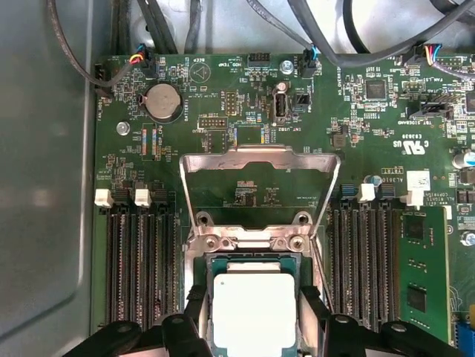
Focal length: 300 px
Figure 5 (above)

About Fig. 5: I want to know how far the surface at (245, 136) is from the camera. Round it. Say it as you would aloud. Seventeen centimetres.
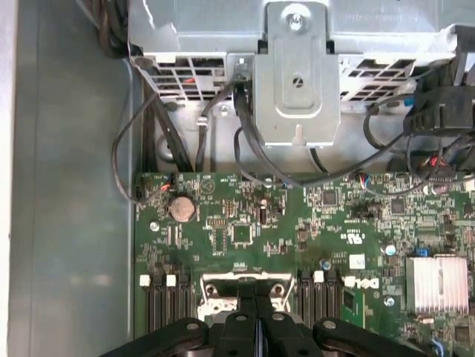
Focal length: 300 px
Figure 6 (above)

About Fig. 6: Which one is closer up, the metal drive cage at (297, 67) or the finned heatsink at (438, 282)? The metal drive cage.
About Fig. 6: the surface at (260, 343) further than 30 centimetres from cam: No.
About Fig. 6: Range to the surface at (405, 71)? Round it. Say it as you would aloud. Nineteen centimetres.
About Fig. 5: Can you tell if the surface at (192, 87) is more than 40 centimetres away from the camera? No.
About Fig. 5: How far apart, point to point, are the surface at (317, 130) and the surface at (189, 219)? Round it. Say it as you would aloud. Nine centimetres.
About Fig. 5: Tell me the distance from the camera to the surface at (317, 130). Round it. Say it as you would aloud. Seventeen centimetres.
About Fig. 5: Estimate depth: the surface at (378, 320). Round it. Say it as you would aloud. Sixteen centimetres.
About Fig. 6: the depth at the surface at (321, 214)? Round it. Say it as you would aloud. Twenty-five centimetres.
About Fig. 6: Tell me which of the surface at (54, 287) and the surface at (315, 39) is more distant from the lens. The surface at (315, 39).
